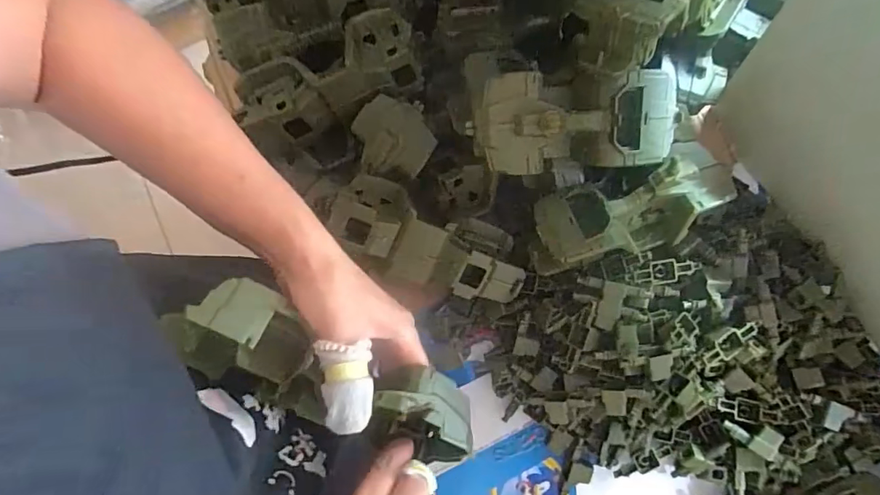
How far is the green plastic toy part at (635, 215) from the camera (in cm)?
43.8
